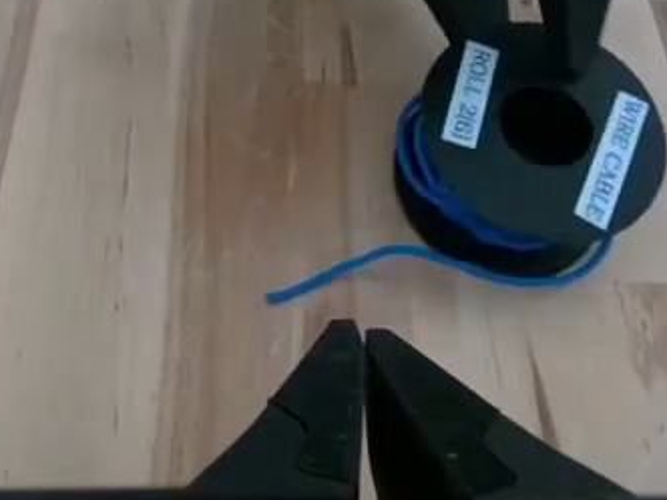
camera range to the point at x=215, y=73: 21 cm.
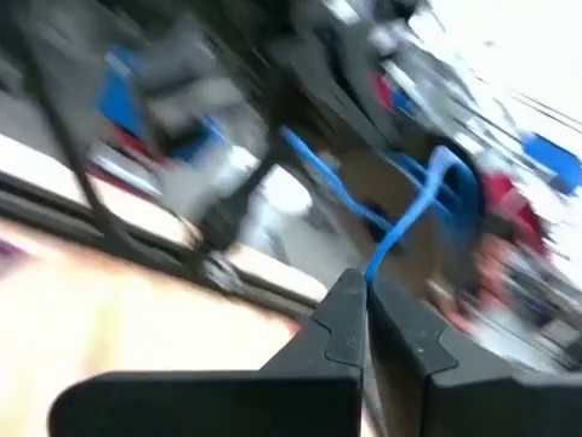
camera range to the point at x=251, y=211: 64 cm.
